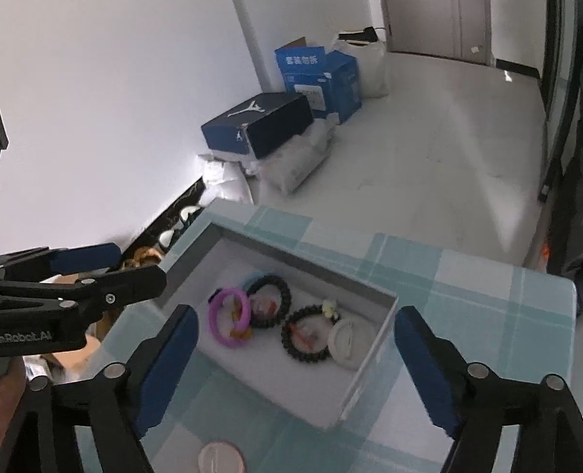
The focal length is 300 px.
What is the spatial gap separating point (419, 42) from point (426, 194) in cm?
170.4

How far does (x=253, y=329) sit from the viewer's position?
0.252 meters

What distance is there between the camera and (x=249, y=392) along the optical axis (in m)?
0.219

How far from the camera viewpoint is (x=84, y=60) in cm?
60.9

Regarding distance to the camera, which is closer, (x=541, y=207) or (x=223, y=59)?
(x=541, y=207)

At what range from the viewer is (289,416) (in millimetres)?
199

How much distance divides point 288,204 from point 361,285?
81.9 cm

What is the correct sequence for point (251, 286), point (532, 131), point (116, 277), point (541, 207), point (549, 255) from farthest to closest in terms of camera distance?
point (532, 131)
point (541, 207)
point (549, 255)
point (251, 286)
point (116, 277)

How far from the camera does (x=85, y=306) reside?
103mm

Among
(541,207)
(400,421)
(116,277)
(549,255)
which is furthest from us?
(541,207)

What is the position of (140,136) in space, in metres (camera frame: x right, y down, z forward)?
(-0.510, -0.333, 0.869)

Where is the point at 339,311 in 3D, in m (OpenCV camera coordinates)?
(0.040, 0.063, 0.242)

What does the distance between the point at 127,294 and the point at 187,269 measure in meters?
0.130

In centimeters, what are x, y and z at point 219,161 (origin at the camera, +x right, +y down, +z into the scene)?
(-26.8, -27.7, 105.0)

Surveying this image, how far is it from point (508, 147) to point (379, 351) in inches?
47.28

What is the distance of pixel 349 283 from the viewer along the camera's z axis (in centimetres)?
20.4

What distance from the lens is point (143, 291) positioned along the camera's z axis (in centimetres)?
14.2

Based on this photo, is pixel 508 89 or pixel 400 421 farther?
pixel 508 89

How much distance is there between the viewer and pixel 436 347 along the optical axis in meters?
0.079

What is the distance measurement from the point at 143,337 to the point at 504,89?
6.535ft

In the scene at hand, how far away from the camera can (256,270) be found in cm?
28.3

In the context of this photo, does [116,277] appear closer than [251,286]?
Yes

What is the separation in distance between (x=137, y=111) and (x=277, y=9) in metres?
0.835
